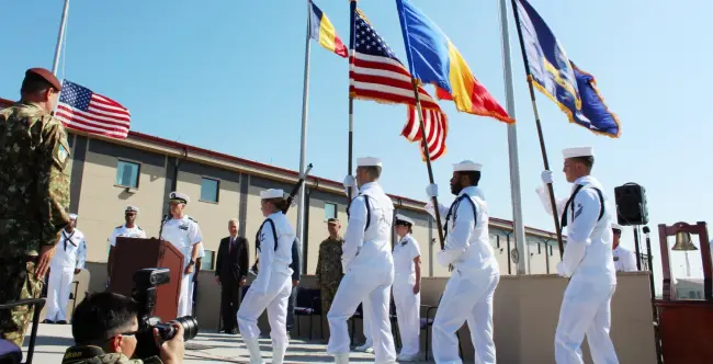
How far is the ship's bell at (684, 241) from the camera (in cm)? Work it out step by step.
Edge pixels: (671, 248), (697, 248)
True size ≈ 36.1 cm
Apparent size = 697 - 671 = 26 px
Focal length ≈ 550 px
Distance from the camera = focal length · true size / apparent size = 550 · 36.1 / 26 = 763.7 cm
